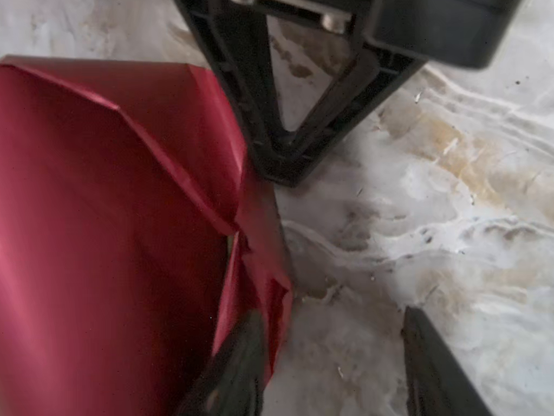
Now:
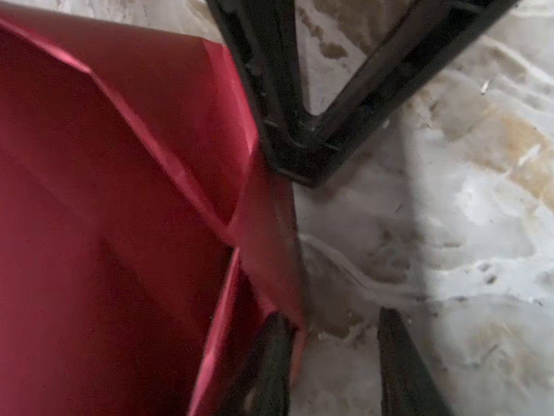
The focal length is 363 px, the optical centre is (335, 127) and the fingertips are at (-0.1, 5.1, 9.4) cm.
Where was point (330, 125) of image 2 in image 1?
[303, 141]
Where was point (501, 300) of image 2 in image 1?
[436, 254]
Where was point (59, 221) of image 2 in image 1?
[100, 226]
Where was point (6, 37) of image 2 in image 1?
[54, 88]
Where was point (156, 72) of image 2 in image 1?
[162, 101]
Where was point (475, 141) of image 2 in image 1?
[413, 138]
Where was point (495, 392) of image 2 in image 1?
[437, 321]
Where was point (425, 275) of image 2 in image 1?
[381, 242]
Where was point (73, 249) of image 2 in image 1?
[113, 246]
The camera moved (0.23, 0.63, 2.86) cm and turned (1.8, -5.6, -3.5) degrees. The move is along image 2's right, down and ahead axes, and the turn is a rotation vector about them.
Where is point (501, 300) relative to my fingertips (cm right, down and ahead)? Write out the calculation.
In image 1: (436, 254)
Lens distortion: small
Corrected for the turn = (436, 254) rotated by (-1.8, 5.6, 3.5) degrees = (468, 279)
Disparity in x = 468 - 501 = -33 px
Pixels from centre = 468 - 335 = 133 px
Depth = (focal length * move right - pixels from centre * move ahead) / disparity = (363 * 0.23 - 133 * 2.86) / (-33) = (83.49 - 380.38) / (-33) = -296.89 / (-33) = 9.0 cm
Right of the camera ~ 4.1 cm
Down from the camera ~ 4.0 cm
From the fingertips = (right, down, depth) - fingertips = (4.1, 4.0, 9.0) - (-0.1, 5.1, 9.4) = (4.2, -1.1, -0.4) cm
Between the fingers? maybe
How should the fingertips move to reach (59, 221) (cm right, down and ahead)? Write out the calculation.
In image 1: (100, 226)
Lens distortion: small
Corrected for the turn = (100, 226) rotated by (-1.8, 5.6, 3.5) degrees = (140, 220)
Disparity in x = 140 - 59 = 81 px
Pixels from centre = 140 - 335 = -195 px
Depth = (focal length * move right - pixels from centre * move ahead) / disparity = (363 * 0.23 - (-195) * 2.86) / 81 = (83.49 - (-557.7)) / 81 = 641.19 / 81 = 7.9 cm
Right of the camera ~ -6.0 cm
Down from the camera ~ 1.9 cm
From the fingertips = (right, down, depth) - fingertips = (-6.0, 1.9, 7.9) - (-0.1, 5.1, 9.4) = (-5.9, -3.2, -1.5) cm
Between the fingers? no
